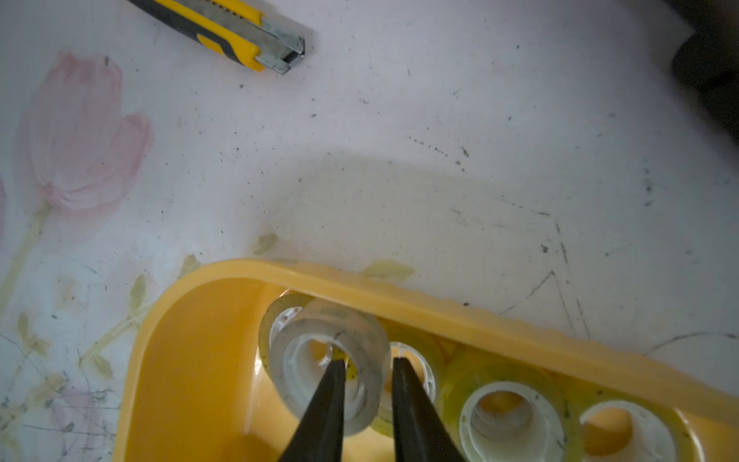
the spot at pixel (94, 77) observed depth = 18 centimeters
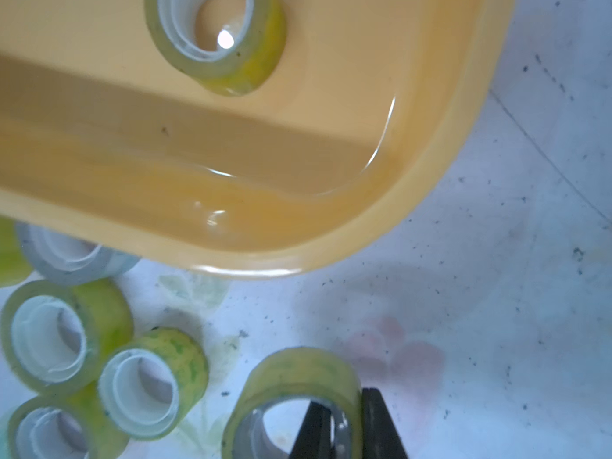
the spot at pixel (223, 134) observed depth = 13 centimeters
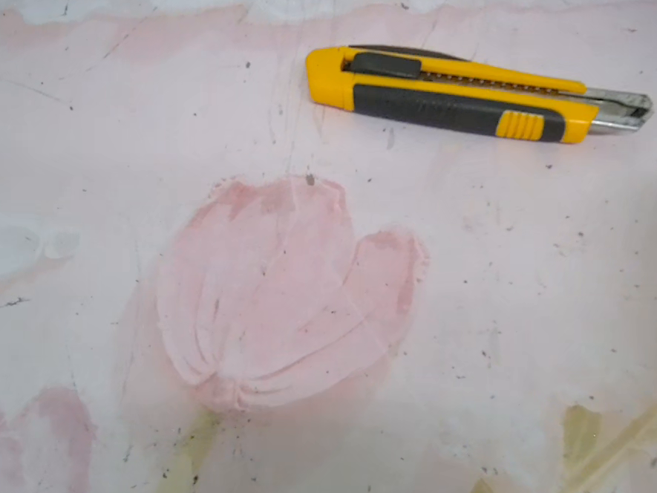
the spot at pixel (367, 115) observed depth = 25 centimeters
